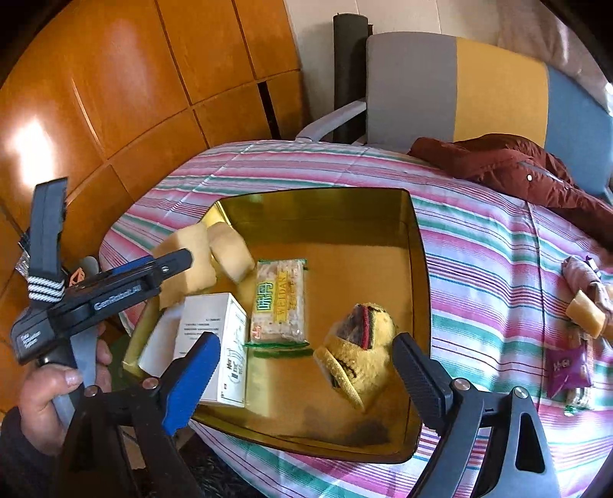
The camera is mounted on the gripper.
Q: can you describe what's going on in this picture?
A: someone's hand is on a black gripper device held over a table with a striped cloth. a shiny tray on the table holds a few items, including a white box, a clear packet and a soft yellow thing. there's a chair with coloured panels behind the table and a wood-panelled surface off to the left.
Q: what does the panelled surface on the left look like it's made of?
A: it looks like polished wood.
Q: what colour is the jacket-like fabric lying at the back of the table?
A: dark reddish brown
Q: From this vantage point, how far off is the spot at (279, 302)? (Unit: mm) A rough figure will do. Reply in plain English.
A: That's 225mm.
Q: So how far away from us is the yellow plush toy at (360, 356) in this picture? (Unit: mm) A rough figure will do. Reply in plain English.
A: It's 150mm away.
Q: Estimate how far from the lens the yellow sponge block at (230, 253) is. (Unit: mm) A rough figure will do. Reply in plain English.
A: It's 238mm away.
